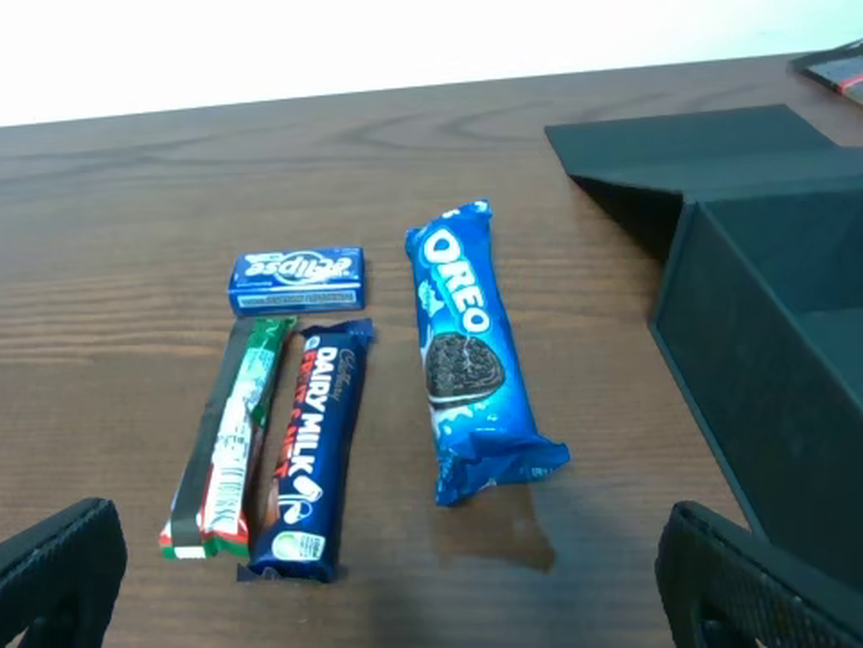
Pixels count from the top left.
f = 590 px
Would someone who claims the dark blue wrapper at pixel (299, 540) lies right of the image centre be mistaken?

yes

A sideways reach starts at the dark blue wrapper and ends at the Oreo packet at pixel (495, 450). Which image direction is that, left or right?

right

